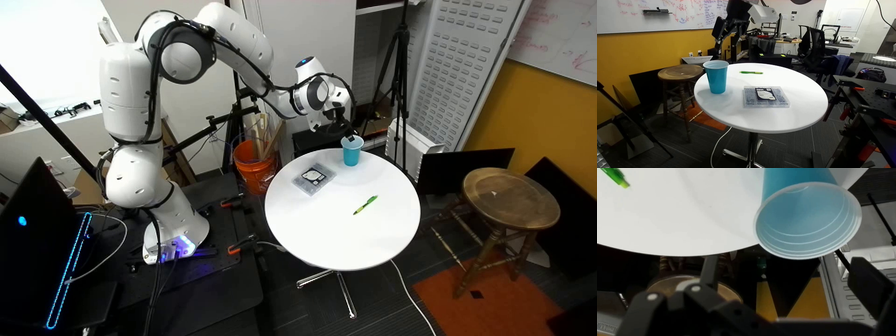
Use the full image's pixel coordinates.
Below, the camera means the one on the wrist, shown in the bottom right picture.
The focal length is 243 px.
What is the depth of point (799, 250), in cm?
25.1
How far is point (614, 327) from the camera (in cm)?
126.9
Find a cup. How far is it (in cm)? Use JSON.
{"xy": [803, 196], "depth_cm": 27.8}
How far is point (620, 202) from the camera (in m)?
0.351
